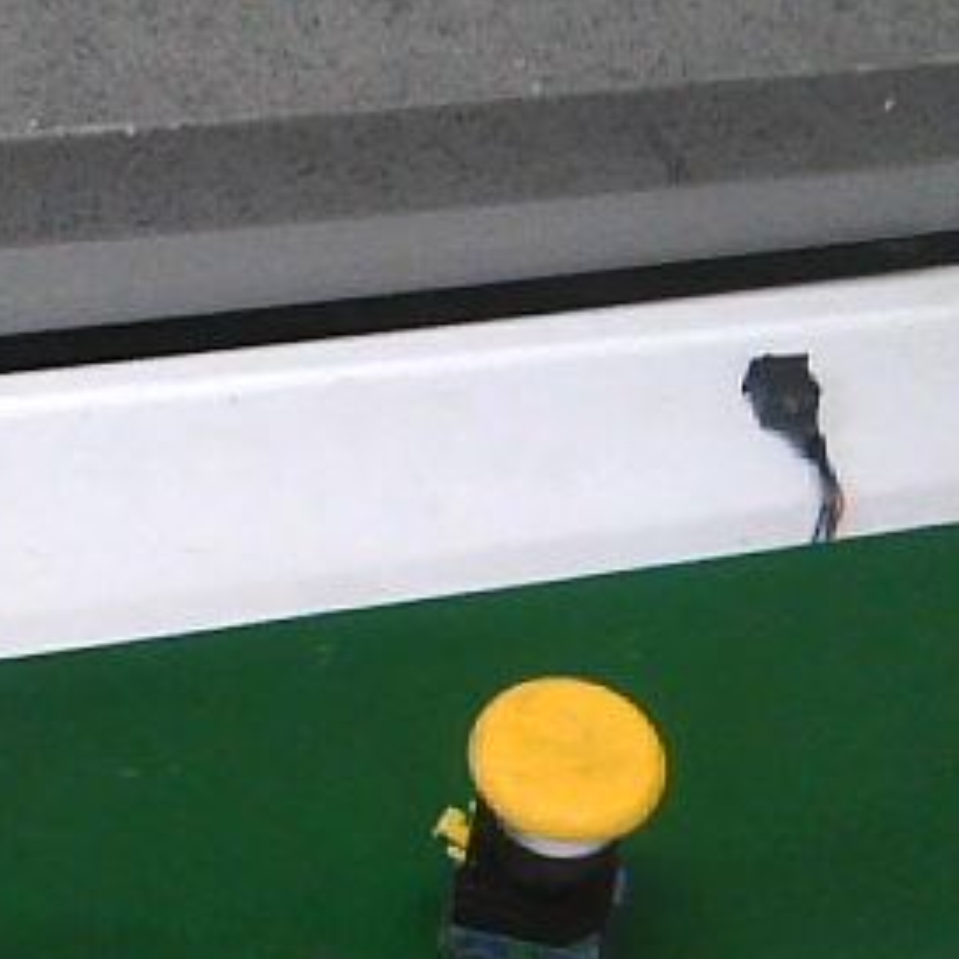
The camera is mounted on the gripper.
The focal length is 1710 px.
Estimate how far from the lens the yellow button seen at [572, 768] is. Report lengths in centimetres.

about 33.0 cm

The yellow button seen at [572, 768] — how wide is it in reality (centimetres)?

about 3.8 cm

